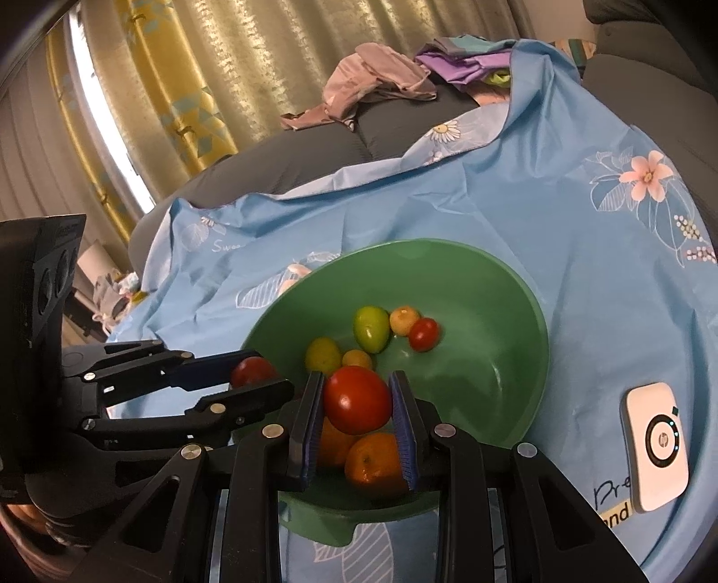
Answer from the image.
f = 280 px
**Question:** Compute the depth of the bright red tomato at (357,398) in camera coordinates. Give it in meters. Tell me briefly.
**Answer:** The estimated depth of the bright red tomato at (357,398) from the camera is 0.102 meters.

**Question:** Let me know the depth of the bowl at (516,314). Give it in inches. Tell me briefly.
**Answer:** The camera sees the bowl at (516,314) at a depth of 5.9 inches.

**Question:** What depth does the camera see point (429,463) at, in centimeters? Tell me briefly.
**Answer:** From the lens, point (429,463) is about 6.8 centimeters away.

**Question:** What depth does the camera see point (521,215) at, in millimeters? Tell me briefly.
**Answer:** The distance between the lens and point (521,215) is 328 millimeters.

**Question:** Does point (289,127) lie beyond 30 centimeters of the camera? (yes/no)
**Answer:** Yes.

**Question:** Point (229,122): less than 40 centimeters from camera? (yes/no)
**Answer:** No.

